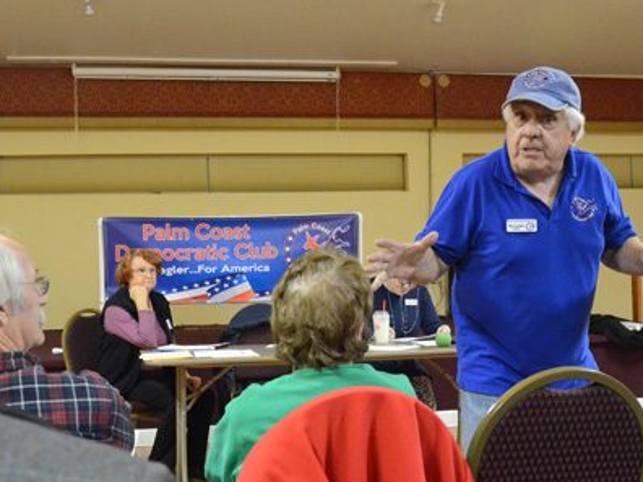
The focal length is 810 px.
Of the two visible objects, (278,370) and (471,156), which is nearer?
(278,370)

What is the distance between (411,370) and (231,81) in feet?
11.5

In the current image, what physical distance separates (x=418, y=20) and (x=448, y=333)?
10.8ft

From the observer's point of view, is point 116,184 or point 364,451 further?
point 116,184

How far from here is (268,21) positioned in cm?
651

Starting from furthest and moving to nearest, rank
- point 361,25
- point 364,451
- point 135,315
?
point 361,25
point 135,315
point 364,451

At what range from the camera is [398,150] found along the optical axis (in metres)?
7.67

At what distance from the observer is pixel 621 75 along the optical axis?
8.14 meters

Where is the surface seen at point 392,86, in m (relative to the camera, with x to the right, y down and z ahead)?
(0.65, -1.43, 7.58)

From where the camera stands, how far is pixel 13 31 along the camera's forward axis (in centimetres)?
628

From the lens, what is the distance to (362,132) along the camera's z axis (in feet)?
24.9

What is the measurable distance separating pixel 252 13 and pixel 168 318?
9.55 ft

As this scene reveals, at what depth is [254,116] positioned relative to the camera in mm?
7305

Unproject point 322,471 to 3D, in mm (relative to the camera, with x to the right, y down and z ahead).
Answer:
(0, 333, 1174)

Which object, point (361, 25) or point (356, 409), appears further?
point (361, 25)

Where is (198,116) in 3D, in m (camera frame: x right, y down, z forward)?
(-1.10, -1.12, 7.17)

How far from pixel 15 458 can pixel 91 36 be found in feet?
21.0

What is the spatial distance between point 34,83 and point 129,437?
5900mm

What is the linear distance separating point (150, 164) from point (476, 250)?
549 centimetres

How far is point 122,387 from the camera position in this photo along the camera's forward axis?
416 centimetres

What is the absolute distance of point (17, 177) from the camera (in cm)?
690

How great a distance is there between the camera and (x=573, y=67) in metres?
7.82

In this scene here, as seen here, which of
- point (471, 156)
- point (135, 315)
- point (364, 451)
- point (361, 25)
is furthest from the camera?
point (471, 156)
